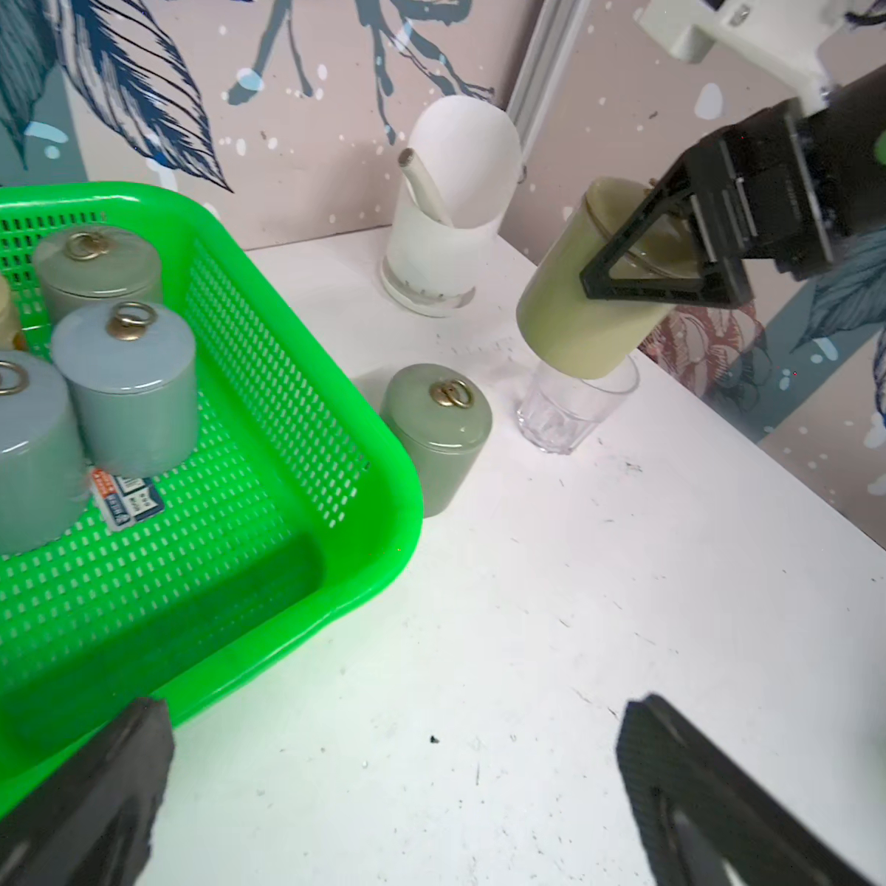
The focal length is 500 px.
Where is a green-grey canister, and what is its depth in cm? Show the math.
Position in the image: (433, 404)
Edge pixels: (415, 364), (464, 478)
Size in the image = sqrt((464 - 415)^2 + (478 - 364)^2) = 124 px
True size ≈ 8.4 cm
Depth = focal length * true size / size in the image = 500 * 8.4 / 124 = 33.9 cm
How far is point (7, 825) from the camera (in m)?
0.06
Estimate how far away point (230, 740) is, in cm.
26.9
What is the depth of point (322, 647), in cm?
31.3
